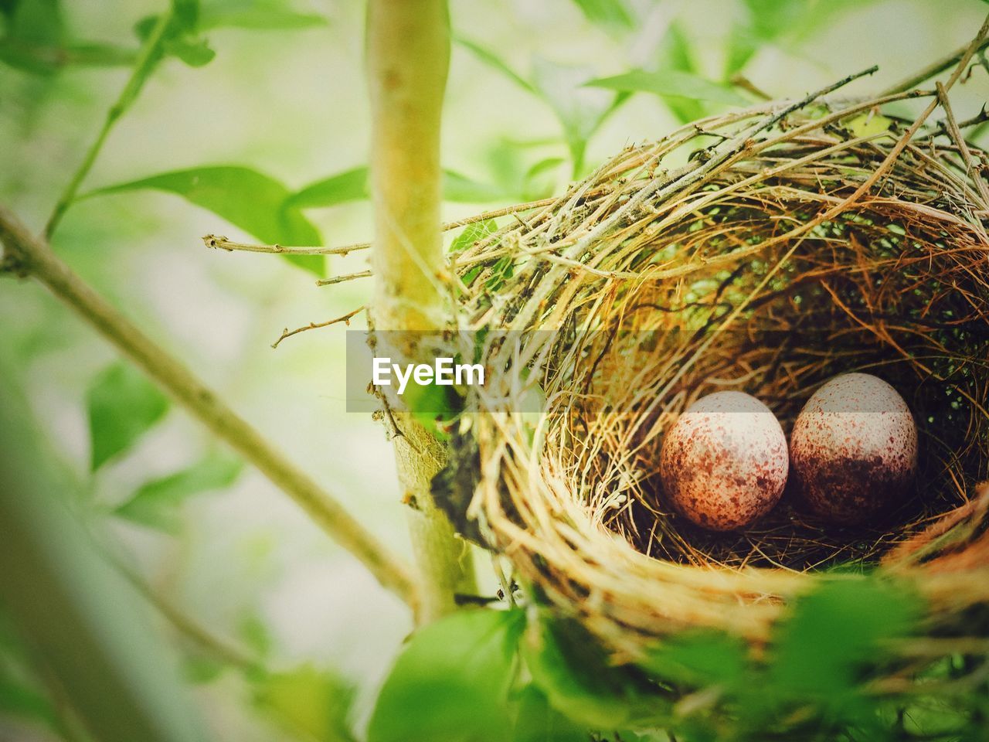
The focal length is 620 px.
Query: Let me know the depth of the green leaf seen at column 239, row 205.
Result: around 0.099 m
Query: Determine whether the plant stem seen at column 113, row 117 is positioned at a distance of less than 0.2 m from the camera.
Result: yes
